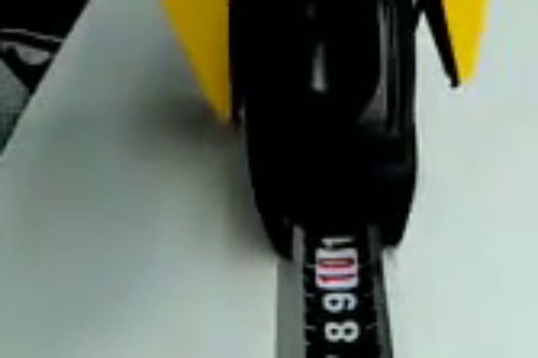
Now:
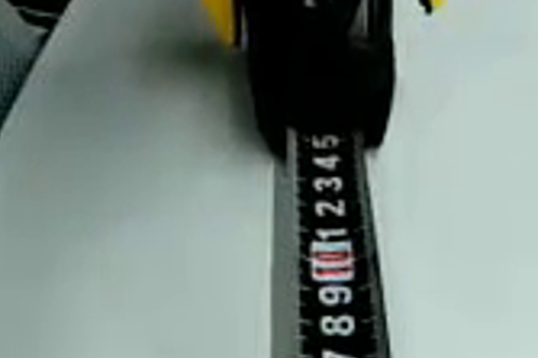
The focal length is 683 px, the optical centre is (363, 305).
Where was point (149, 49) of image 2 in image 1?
[142, 113]
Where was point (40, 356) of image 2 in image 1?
out of view
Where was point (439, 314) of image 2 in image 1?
out of view
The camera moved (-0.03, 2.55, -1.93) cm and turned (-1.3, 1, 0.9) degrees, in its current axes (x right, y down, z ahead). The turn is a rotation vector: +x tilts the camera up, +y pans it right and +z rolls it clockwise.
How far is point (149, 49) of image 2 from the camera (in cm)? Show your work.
In image 1: (142, 113)
Lens distortion: too large to triangulate
Estimated depth ≈ 26.1 cm
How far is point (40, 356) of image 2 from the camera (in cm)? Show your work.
In image 1: out of view, so can't triangulate
Estimated depth ≈ 17.0 cm
